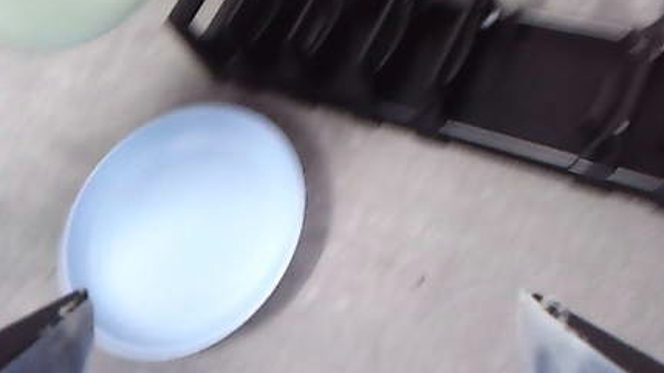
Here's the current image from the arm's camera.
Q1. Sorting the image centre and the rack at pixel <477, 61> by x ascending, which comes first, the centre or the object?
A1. the centre

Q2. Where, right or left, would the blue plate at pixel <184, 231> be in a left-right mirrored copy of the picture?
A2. right

